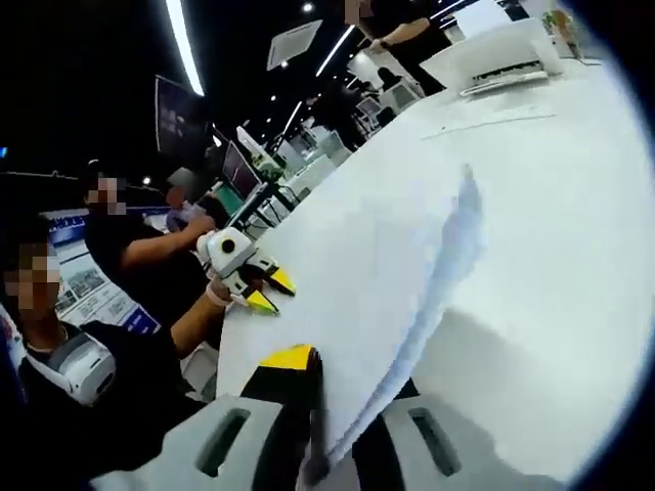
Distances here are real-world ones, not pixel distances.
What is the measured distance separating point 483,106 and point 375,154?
0.334 meters

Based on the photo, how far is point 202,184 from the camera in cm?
154.2

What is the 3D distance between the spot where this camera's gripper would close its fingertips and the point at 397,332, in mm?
37

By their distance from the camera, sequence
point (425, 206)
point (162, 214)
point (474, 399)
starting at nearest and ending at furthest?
1. point (474, 399)
2. point (425, 206)
3. point (162, 214)

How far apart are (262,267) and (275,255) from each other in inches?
7.00

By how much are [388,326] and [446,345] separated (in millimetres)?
48

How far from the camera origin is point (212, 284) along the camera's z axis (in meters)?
0.397

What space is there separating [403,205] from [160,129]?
1204 millimetres

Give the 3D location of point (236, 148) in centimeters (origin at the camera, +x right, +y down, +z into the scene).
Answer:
(-37.0, -40.9, 75.9)

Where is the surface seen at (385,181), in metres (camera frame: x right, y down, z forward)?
(0.100, -0.116, 0.351)

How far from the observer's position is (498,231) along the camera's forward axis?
0.399 feet

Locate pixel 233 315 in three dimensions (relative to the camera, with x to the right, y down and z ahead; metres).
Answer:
(-0.194, 0.139, 0.403)

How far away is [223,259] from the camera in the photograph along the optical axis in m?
0.318

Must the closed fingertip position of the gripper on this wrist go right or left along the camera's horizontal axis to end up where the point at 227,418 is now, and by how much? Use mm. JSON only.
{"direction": "left", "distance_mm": 43}

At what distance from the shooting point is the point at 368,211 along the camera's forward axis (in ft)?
1.012

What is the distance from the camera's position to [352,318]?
0.174m

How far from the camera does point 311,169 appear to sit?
2039 millimetres

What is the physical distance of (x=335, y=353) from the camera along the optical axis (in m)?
0.156

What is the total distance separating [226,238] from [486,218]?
341mm

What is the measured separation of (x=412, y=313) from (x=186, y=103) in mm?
984

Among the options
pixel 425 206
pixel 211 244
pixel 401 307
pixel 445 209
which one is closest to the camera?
pixel 401 307

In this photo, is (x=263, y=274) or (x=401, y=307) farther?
(x=263, y=274)

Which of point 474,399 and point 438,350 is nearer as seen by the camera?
point 474,399

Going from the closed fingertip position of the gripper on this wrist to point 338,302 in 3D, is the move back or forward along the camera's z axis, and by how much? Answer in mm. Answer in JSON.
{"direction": "forward", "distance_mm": 78}

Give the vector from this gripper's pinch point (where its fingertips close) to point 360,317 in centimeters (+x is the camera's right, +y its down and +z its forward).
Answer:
(1.6, 0.1, 4.1)

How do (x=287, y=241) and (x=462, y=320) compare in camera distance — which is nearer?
(x=462, y=320)

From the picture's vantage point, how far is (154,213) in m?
3.074
